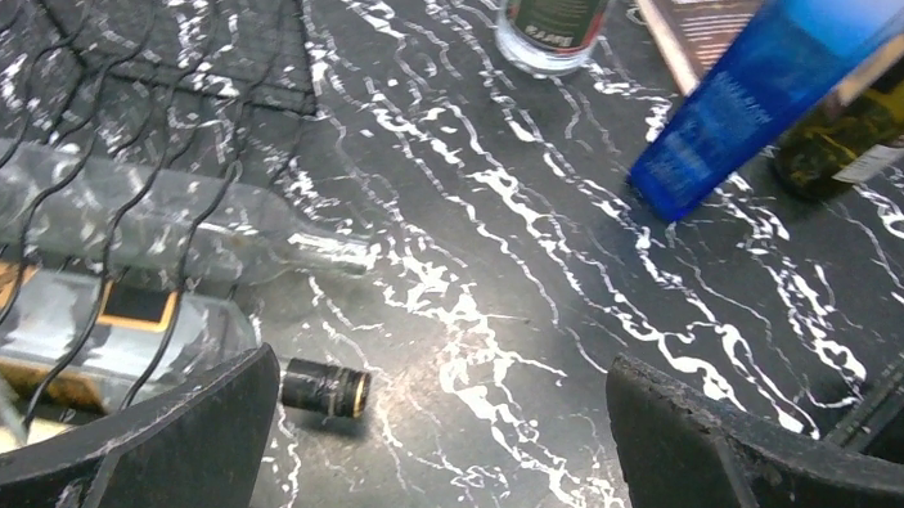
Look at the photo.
Question: my fingertips and the wine bottle at (855, 135): how far apart in inches? Roughly is fine. Return JSON.
Answer: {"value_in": 18}

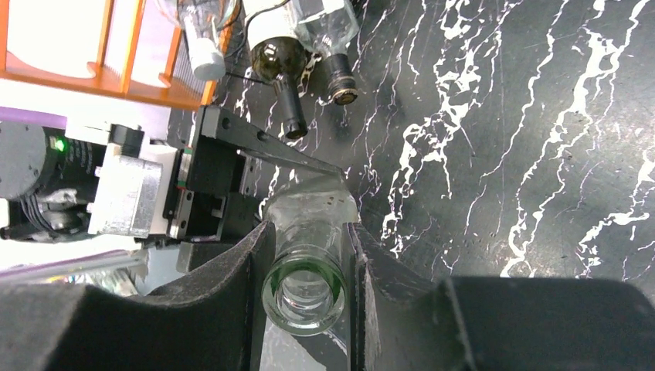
Question: my fingertips and the wine bottle at (278, 54): how far apart in inches? Roughly is fine. Return JSON.
Answer: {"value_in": 13}

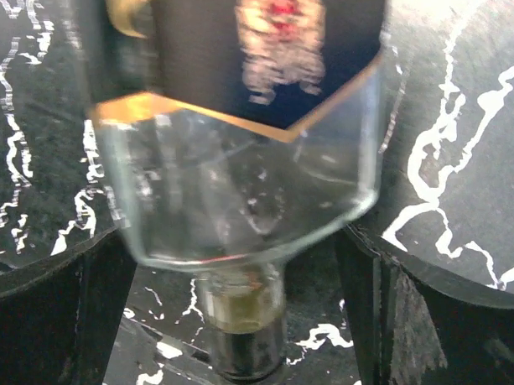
Question: my fingertips and the bottle: how far apart in inches? Roughly is fine. Return JSON.
Answer: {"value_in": 3}

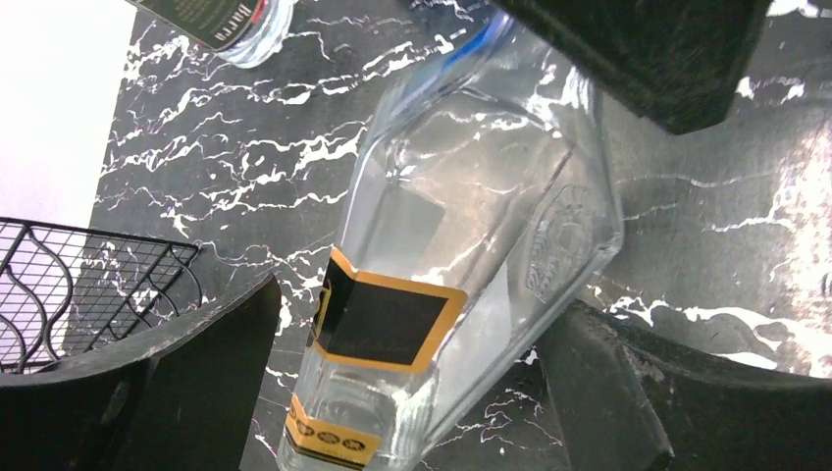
Question: my fingertips and the bottle at (478, 134): how far apart in inches? Roughly is fine. Return JSON.
Answer: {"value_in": 3}

